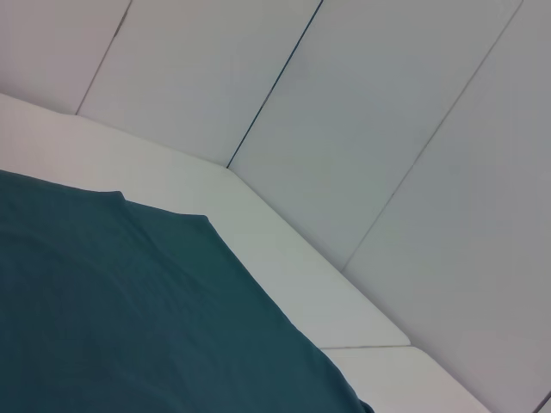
(1) Which sits closer to the camera, the spot at (424, 74) or the spot at (52, 335), in this frame?
Solution: the spot at (52, 335)
(2) what is distance of the spot at (404, 245) to the camera
Solution: 95.1 cm
(3) how far is it the spot at (404, 245) to the spot at (285, 243)
Solution: 21.6 cm
(4) I want to know how far the spot at (285, 243) is from the camera.
Solution: 97.8 cm
(5) What's the length of the vector from the spot at (327, 252) to the spot at (111, 391)?
Solution: 70.0 cm
(6) Please tell me the depth of the spot at (171, 218) as seen from the camera.
Solution: 75.3 cm
(7) How far back from the lens is the spot at (111, 391)?
Solution: 39.1 cm
